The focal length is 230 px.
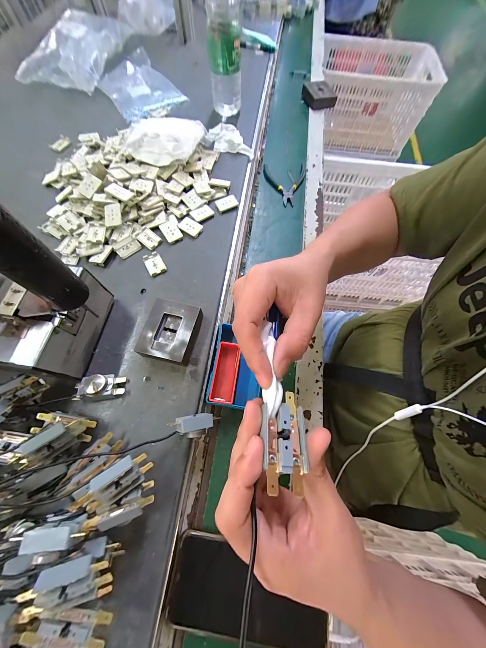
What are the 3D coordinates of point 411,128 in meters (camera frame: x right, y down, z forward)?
(0.860, -1.000, 1.177)

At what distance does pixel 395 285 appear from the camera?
75.6cm

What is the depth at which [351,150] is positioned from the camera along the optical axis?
1236mm

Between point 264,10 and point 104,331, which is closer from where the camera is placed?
point 104,331

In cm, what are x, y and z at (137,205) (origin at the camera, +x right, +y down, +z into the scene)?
(-18.2, -20.5, 39.8)

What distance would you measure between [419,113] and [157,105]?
4.399 ft

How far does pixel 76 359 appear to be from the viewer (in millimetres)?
285

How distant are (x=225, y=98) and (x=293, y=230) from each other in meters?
0.337

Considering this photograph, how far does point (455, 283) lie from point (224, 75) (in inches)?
21.93

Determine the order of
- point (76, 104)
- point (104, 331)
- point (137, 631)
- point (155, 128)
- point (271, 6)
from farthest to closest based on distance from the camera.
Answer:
point (271, 6)
point (76, 104)
point (155, 128)
point (104, 331)
point (137, 631)

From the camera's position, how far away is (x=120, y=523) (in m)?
0.212

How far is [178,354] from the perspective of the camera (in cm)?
29.2

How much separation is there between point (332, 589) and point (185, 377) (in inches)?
9.16

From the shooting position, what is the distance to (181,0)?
57.3cm

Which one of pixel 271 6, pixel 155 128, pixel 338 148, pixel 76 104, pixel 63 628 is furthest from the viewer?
pixel 338 148

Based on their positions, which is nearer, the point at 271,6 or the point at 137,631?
the point at 137,631

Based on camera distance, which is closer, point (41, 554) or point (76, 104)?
point (41, 554)

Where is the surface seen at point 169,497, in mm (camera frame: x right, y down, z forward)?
(-83, 194, 258)

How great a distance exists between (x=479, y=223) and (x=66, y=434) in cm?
45.8

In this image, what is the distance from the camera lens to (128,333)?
1.084 feet

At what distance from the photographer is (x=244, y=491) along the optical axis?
126 mm

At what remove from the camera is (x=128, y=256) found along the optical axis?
378mm

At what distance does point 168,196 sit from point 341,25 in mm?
2209
